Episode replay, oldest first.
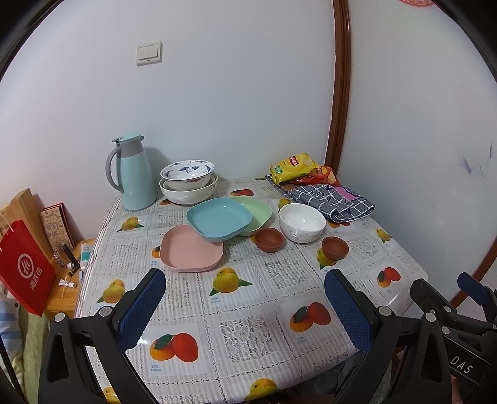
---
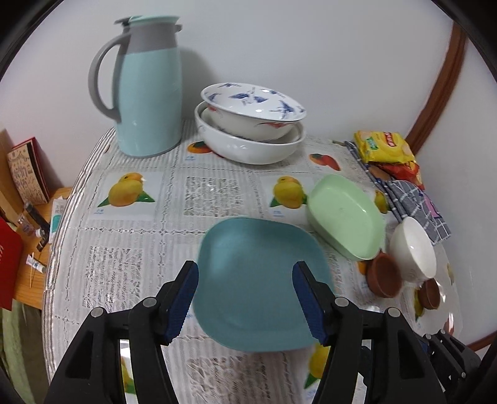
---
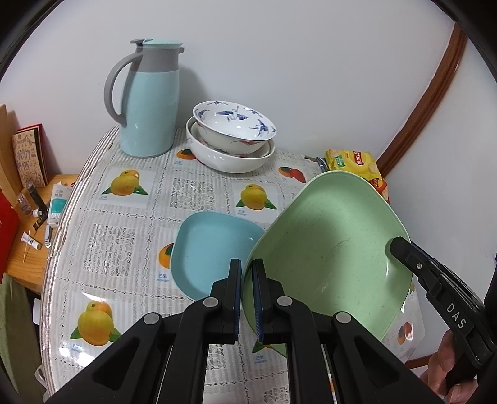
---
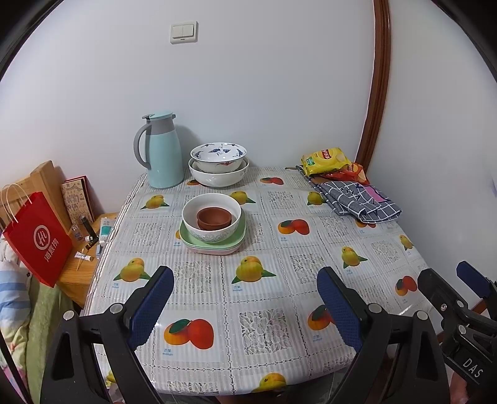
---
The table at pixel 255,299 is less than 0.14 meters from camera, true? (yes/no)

no

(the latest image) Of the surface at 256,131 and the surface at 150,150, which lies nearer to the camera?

the surface at 150,150

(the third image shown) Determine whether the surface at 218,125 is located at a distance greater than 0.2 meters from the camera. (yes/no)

yes

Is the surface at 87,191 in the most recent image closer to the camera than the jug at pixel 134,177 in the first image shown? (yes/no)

no

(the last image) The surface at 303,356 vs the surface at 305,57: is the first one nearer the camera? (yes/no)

yes

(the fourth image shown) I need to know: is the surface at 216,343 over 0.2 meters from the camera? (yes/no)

yes

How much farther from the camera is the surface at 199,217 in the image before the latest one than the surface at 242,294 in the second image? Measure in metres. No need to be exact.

0.09 meters

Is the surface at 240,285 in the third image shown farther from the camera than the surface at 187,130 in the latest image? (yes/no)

no

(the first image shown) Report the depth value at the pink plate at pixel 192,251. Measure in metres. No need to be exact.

approx. 0.42 meters

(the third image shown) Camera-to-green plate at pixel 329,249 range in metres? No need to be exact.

approx. 0.15 meters

